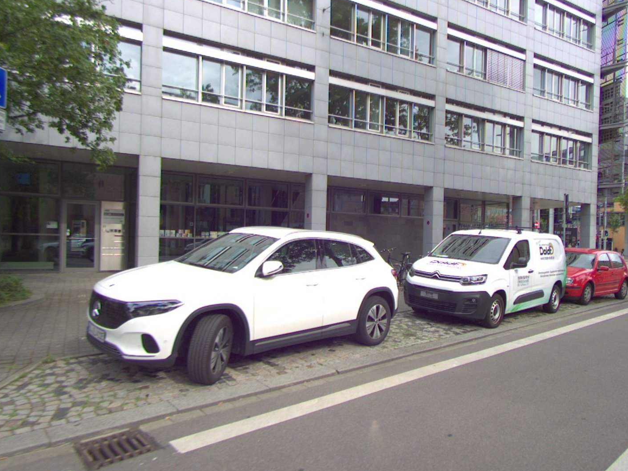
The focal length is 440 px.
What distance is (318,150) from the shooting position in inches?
644

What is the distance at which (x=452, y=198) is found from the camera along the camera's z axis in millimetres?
25754

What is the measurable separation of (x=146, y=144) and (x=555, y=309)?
1200cm

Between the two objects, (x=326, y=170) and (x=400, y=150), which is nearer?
(x=326, y=170)

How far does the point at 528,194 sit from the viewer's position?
22.0 metres

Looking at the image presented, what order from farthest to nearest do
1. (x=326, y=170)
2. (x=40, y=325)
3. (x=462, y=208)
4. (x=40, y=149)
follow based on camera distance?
1. (x=462, y=208)
2. (x=326, y=170)
3. (x=40, y=149)
4. (x=40, y=325)

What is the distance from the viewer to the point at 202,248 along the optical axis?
19.9ft

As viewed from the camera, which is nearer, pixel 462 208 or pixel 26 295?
pixel 26 295

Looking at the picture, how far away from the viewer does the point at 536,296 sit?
29.8ft

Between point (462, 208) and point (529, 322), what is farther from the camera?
point (462, 208)

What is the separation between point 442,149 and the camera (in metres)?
19.3

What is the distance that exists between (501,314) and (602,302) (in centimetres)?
536

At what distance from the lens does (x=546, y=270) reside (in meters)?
9.37

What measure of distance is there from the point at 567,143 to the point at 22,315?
29215 mm

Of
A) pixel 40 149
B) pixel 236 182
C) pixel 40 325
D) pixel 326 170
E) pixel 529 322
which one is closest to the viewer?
pixel 40 325

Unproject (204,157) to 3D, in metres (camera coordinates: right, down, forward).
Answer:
(-3.56, -2.42, 14.34)

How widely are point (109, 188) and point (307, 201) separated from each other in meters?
11.2

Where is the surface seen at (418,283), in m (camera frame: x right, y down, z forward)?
(2.00, 0.90, 8.43)

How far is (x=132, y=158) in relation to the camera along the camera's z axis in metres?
14.3

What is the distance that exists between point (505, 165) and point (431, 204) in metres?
4.95

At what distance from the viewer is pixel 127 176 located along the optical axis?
17.8 m

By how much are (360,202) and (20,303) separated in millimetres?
23886

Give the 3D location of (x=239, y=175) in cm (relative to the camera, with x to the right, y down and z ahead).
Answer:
(-295, -230, 1755)
